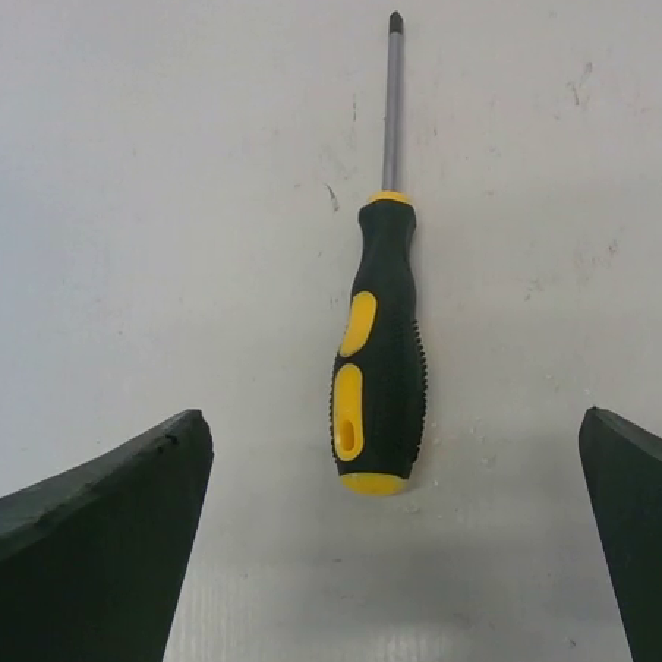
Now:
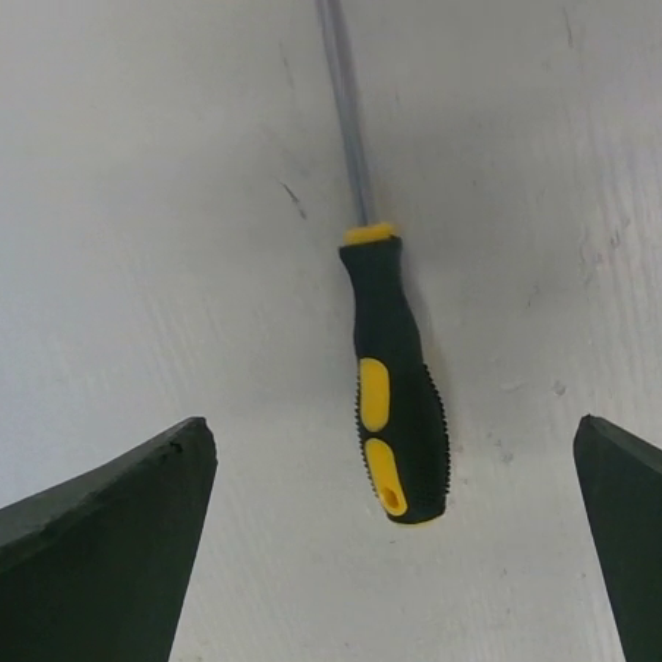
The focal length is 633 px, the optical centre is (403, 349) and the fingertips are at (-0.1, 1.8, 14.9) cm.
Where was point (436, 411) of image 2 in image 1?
[418, 361]
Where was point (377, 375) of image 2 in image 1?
[365, 305]
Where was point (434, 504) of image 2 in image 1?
[396, 455]
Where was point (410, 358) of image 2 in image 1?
[402, 296]
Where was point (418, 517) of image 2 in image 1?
[373, 464]
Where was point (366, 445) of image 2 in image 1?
[338, 375]
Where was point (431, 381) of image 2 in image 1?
[418, 338]
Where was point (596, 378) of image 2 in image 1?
[594, 374]
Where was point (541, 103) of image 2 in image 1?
[551, 142]
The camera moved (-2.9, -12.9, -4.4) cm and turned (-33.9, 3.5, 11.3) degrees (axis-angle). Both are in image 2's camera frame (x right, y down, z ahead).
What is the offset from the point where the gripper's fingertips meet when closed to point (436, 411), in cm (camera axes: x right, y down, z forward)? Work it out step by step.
Same point in image 1: (418, 361)
Lens distortion: small
With the camera's turn undone = (418, 361) rotated by (33.9, -3.5, -11.3) degrees = (337, -56)
Parallax in y = -56 - 411 = -467 px
Pixels from centre = -56 - 349 = -405 px
Depth = (focal length * move down - pixels from centre * move ahead) / parallax = (633 * (-12.9) - (-405) * (-4.4)) / (-467) = (-8165.7 - 1782) / (-467) = -9947.7 / (-467) = 21.3 cm
Right of the camera = (x - centre x) * depth / focal length = (436 - 403) * 21.3 / 633 = 1.1 cm
Down from the camera = (y - centre y) * depth / focal length = (411 - 349) * 21.3 / 633 = 2.1 cm
From the fingertips = (right, down, depth) - fingertips = (1.1, 2.1, 21.3) - (-0.1, 1.8, 14.9) = (1.2, 0.3, 6.4) cm
Between the fingers? no
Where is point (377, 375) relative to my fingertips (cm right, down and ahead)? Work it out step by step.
Same point in image 1: (365, 305)
Lens distortion: small
With the camera's turn undone = (365, 305) rotated by (33.9, -3.5, -11.3) degrees = (256, -126)
Parallax in y = -126 - 375 = -501 px
Pixels from centre = -126 - 349 = -475 px
Depth = (focal length * move down - pixels from centre * move ahead) / parallax = (633 * (-12.9) - (-475) * (-4.4)) / (-501) = (-8165.7 - 2090) / (-501) = -10255.7 / (-501) = 20.5 cm
Right of the camera = (x - centre x) * depth / focal length = (377 - 403) * 20.5 / 633 = -0.8 cm
Down from the camera = (y - centre y) * depth / focal length = (375 - 349) * 20.5 / 633 = 0.8 cm
From the fingertips = (right, down, depth) - fingertips = (-0.8, 0.8, 20.5) - (-0.1, 1.8, 14.9) = (-0.7, -1.0, 5.6) cm
Between the fingers? no
